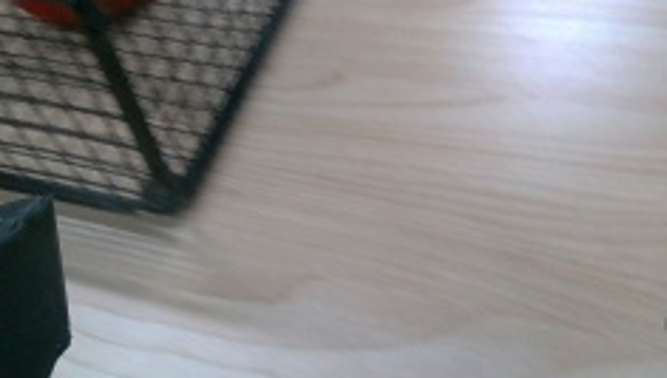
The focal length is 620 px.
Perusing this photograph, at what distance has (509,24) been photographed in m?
0.28

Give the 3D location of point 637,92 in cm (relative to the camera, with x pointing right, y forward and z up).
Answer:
(12.0, 24.7, 3.8)

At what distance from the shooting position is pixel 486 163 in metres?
0.23

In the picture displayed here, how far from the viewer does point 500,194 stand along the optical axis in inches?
8.76

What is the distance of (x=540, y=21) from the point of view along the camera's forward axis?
0.28 metres

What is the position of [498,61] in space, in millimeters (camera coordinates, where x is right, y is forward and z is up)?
(70, 264, 54)

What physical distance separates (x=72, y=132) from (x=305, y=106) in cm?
9.2

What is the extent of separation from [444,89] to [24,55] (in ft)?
0.65

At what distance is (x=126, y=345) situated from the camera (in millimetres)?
198

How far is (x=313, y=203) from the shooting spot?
8.91 inches

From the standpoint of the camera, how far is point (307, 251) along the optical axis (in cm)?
21.4

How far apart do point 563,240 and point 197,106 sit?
5.99 inches

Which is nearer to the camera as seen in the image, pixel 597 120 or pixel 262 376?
pixel 262 376

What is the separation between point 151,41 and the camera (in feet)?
0.94

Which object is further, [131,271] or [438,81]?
[438,81]

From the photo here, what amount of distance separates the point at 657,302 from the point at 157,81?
0.692 feet

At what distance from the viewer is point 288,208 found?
225 millimetres

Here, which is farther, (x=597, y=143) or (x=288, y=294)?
(x=597, y=143)

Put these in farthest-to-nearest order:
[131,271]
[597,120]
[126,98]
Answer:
[597,120], [131,271], [126,98]

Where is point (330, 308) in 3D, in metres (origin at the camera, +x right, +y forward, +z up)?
(-0.001, 0.200, -0.038)

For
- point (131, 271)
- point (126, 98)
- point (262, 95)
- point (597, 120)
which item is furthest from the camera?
point (262, 95)

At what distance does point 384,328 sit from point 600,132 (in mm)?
115

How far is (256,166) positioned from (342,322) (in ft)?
0.24
